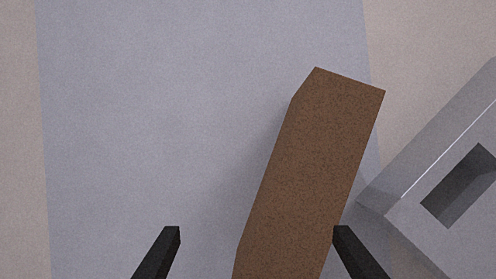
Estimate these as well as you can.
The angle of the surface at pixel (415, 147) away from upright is 0°.
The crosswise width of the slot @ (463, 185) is 0.027 meters.
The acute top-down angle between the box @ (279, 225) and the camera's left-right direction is 70°.
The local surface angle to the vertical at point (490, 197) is 90°.
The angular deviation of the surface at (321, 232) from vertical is 90°.
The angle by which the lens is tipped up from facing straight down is 3°.
